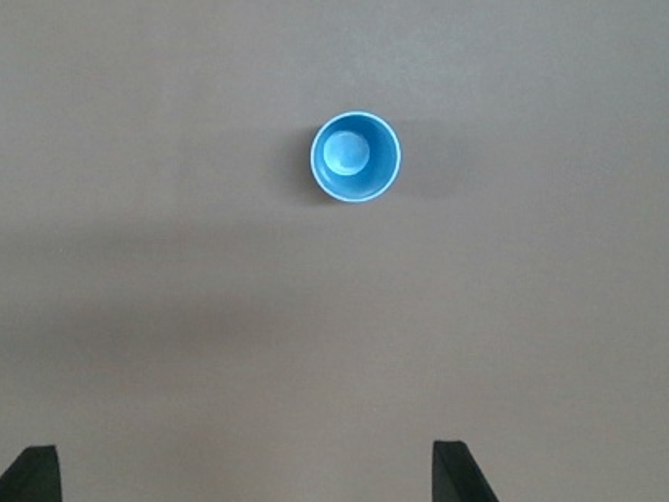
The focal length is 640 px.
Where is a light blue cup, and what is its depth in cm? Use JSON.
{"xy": [355, 151], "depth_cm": 65.0}
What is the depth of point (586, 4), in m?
0.629
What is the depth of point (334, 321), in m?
0.691
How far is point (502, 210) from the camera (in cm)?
66.7
